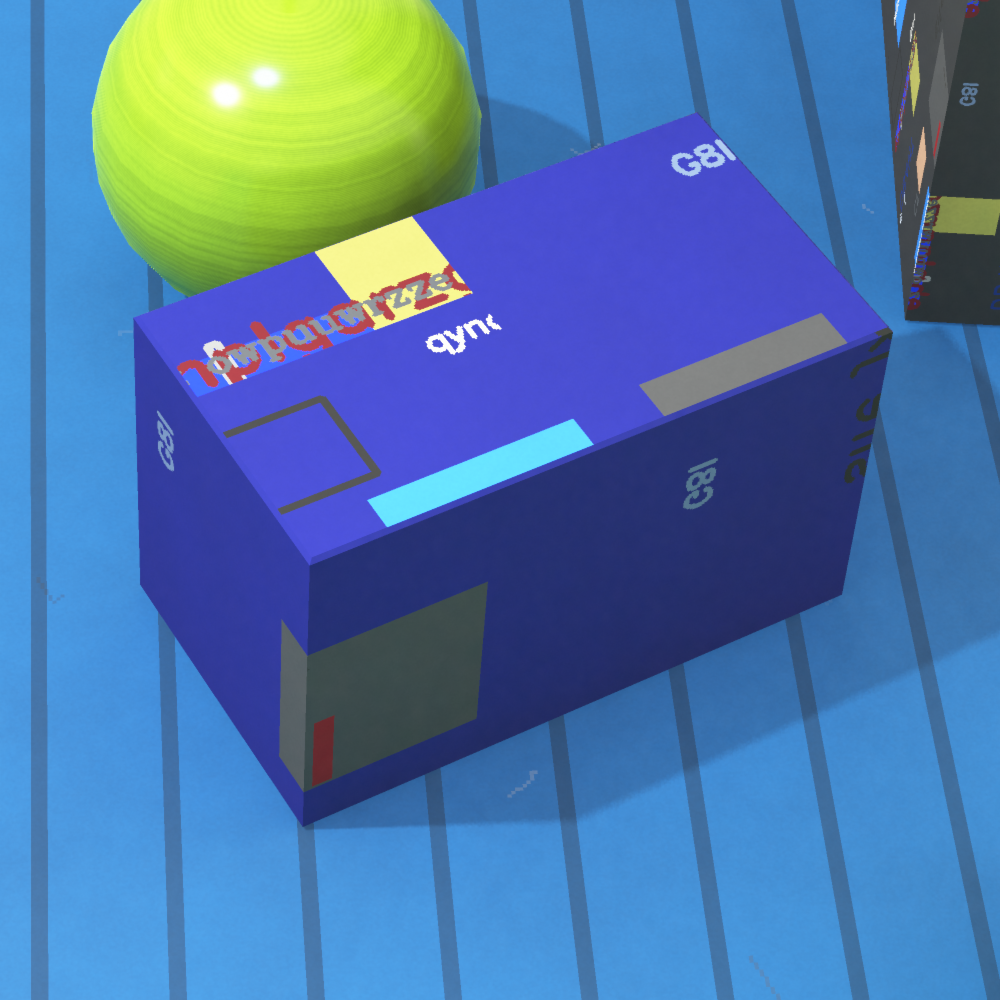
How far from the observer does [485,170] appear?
766 mm

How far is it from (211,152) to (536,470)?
0.111 m

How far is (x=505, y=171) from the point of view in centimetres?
76.6

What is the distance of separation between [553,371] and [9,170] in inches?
6.98

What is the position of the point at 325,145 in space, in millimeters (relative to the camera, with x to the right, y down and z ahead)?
(-33, -66, 683)

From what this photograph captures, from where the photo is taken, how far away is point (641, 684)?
67.6cm

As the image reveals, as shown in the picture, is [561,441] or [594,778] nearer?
[561,441]

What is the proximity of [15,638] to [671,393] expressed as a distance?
0.136m

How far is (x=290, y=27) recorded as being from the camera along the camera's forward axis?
688 millimetres

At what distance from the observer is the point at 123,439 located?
2.328 ft

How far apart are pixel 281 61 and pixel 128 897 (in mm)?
160

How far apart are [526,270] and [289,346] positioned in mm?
46

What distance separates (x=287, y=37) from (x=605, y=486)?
11.9 cm

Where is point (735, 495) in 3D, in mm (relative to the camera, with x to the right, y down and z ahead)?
(42, -1, 649)

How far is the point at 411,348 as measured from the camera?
0.629 metres

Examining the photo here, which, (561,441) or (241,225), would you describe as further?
(241,225)

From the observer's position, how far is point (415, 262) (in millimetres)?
643

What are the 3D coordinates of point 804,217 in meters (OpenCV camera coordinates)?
(0.063, -0.059, 0.762)

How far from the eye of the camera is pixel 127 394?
71.8 centimetres

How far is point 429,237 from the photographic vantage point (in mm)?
647
